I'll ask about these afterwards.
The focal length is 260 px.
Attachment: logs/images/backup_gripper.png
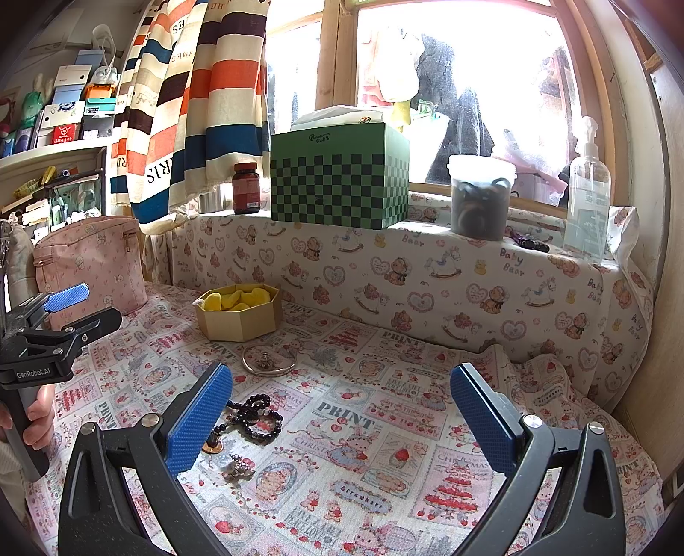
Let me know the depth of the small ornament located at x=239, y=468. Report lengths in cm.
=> Around 15.1 cm.
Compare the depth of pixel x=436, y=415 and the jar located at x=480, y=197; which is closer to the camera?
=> Pixel x=436, y=415.
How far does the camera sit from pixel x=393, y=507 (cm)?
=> Around 12.9 cm.
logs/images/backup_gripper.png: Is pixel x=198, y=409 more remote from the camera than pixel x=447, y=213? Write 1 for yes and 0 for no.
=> 0
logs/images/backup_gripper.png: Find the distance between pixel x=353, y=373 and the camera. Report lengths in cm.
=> Around 27.5 cm.
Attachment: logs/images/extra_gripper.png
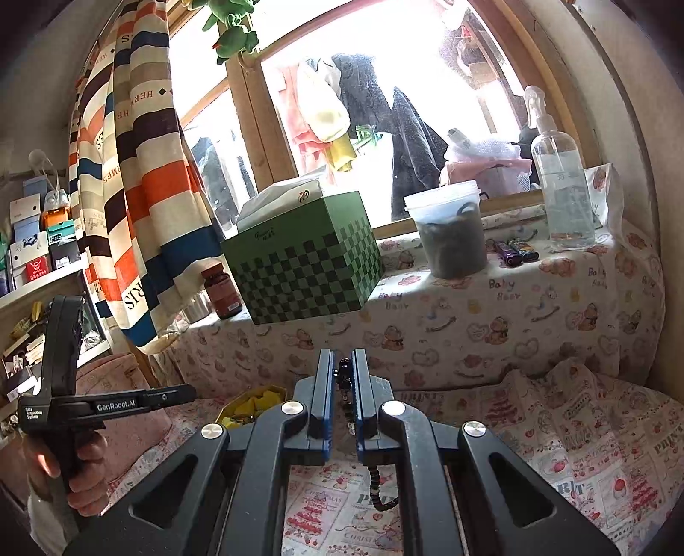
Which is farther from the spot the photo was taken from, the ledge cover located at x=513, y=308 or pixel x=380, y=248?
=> Pixel x=380, y=248.
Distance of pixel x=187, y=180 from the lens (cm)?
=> Around 40.3 cm.
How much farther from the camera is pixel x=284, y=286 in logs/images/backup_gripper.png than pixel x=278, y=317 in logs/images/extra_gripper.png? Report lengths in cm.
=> 9.2 cm.
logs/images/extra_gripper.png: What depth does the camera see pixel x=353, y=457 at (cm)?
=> Around 25.4 cm.
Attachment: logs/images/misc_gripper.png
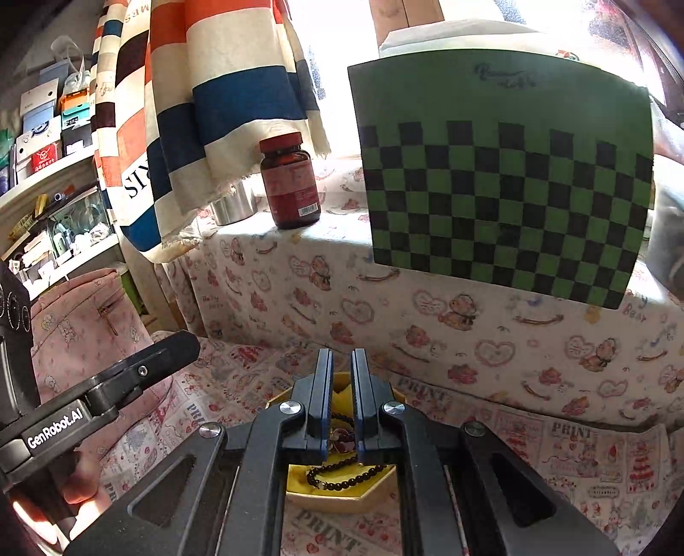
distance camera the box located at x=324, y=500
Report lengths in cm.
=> Around 12.9 cm.
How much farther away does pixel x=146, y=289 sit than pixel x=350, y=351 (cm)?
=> Around 73.6 cm.
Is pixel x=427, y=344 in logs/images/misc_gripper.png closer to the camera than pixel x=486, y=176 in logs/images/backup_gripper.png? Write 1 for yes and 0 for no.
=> 1
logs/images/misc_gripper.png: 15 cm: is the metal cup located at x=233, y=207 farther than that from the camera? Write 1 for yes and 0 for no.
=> 1
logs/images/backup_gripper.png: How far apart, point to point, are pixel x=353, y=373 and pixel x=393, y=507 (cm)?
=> Around 15.8 cm.
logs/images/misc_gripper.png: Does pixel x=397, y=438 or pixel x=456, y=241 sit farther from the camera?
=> Pixel x=456, y=241.
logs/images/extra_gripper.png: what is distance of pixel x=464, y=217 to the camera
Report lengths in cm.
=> Around 26.3 cm.
